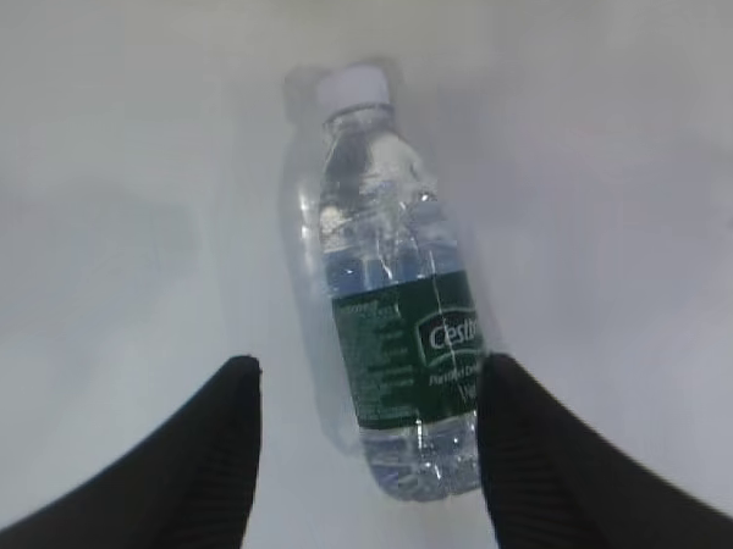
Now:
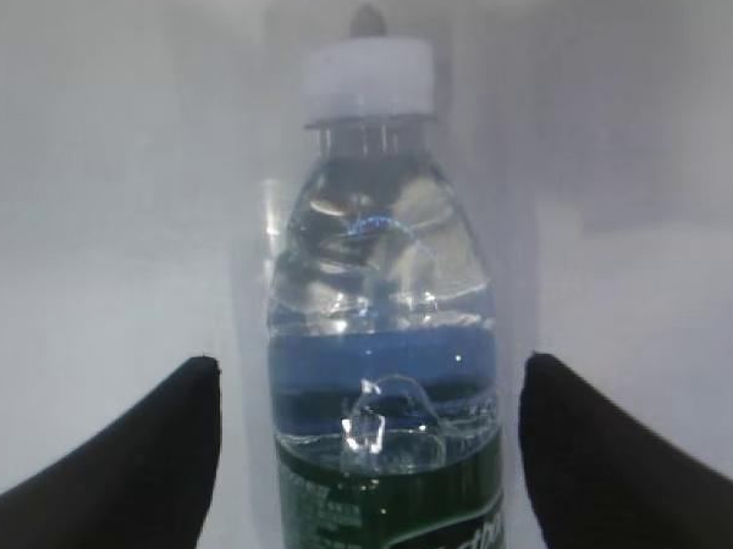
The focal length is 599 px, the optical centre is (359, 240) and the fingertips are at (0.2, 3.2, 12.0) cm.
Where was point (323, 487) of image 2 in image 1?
[373, 302]
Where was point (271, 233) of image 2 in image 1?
[304, 209]
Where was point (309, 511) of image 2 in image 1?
[367, 323]
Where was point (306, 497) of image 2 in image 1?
[364, 315]
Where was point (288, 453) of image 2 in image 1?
[343, 298]
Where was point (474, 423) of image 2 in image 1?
[448, 249]
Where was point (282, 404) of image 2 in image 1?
[332, 267]
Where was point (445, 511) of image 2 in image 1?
[445, 302]
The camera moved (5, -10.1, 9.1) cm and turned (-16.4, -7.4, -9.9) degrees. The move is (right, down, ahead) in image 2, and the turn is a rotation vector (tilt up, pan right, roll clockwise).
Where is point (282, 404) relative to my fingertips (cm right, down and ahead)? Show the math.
Same point in image 1: (332, 267)
Lens distortion: small
Corrected for the turn = (332, 267) rotated by (16.4, 7.4, 9.9) degrees = (421, 95)
Parallax in y = 95 − 404 = -309 px
Pixels from centre = 95 − 240 = -145 px
Depth = (focal length × move down − pixels from centre × move ahead) / parallax = (599 × (-10.1) − (-145) × 9.1) / (-309) = (-6049.9 − (-1319.5)) / (-309) = -4730.4 / (-309) = 15.3 cm
Right of the camera = (x − centre x) × depth / focal length = (282 − 359) × 15.3 / 599 = -2.0 cm
Down from the camera = (y − centre y) × depth / focal length = (404 − 240) × 15.3 / 599 = 4.2 cm
From the fingertips = (right, down, depth) − fingertips = (-2.0, 4.2, 15.3) − (0.2, 3.2, 12.0) = (-2.2, 1.0, 3.3) cm
Is that point where the fingertips would close? no
